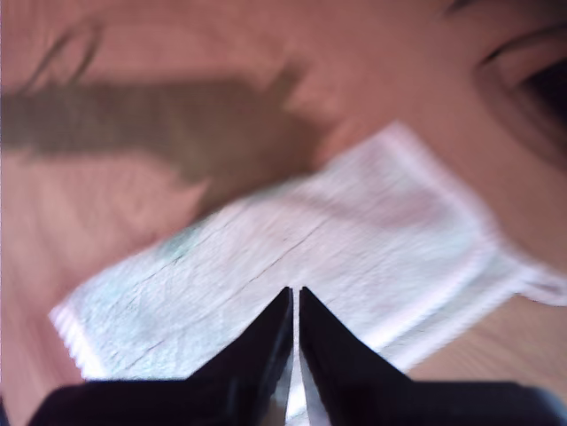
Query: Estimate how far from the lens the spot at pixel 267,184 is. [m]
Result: The camera is 0.295 m from the spot at pixel 267,184.
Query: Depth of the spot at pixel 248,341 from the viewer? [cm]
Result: The camera is 9.3 cm from the spot at pixel 248,341.
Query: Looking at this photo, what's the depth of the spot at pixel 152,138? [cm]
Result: I'd say 30.2 cm.
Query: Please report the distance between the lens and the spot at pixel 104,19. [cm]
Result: Depth: 34.3 cm.
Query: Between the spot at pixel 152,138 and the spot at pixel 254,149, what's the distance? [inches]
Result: About 3.0 in, straight-line.
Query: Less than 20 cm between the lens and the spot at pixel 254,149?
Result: no
